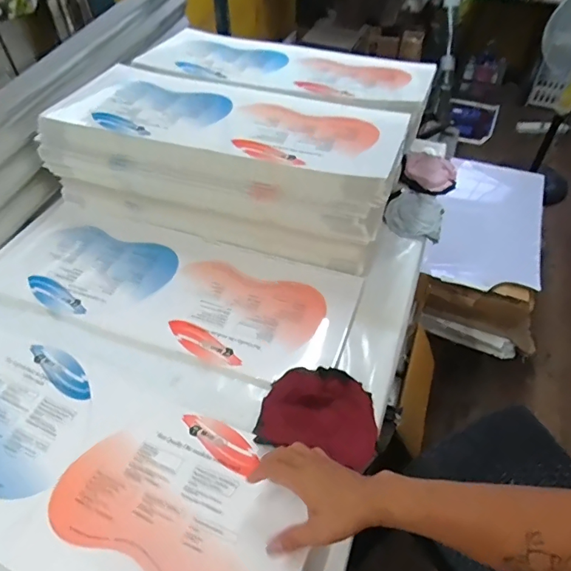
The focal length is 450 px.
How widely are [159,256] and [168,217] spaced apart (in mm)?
85

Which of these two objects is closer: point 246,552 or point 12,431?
point 246,552

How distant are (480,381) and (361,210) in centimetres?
98.5

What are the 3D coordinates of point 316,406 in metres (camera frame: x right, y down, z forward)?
(0.046, 0.181, 0.667)

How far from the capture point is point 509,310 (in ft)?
4.864

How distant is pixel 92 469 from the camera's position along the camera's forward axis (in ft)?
2.038

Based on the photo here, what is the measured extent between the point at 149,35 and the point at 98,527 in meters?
1.157

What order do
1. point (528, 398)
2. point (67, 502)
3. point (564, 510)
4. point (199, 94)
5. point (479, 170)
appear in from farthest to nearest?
point (479, 170)
point (528, 398)
point (199, 94)
point (67, 502)
point (564, 510)

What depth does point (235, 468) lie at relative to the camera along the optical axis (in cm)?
61.1

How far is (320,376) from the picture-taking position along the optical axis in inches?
27.79

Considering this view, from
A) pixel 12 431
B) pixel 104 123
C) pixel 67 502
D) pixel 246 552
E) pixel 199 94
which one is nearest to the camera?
pixel 246 552

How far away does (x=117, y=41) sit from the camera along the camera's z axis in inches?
43.04

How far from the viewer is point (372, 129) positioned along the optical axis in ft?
2.875

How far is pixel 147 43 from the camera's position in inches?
46.45

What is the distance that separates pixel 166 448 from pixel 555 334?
152.1cm

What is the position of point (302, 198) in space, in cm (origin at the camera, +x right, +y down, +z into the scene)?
(3.1, -15.8, 80.9)

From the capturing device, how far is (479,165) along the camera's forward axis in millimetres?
1917

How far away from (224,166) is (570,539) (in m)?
0.716

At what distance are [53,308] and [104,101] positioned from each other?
17.61 inches

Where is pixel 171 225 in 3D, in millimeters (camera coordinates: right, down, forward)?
(-239, -127, 938)

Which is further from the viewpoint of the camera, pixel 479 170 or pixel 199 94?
pixel 479 170

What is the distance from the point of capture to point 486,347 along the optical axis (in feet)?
5.173

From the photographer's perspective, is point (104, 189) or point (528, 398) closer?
point (104, 189)
